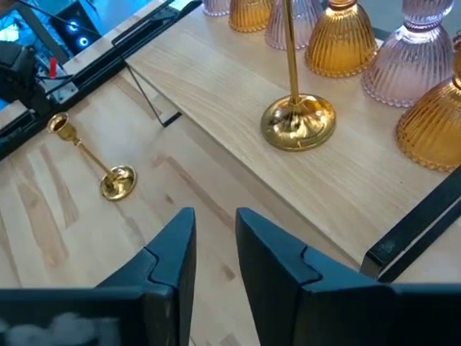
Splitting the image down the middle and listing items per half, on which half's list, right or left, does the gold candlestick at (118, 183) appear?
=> Left.
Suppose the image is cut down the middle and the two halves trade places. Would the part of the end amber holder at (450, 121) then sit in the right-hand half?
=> No.
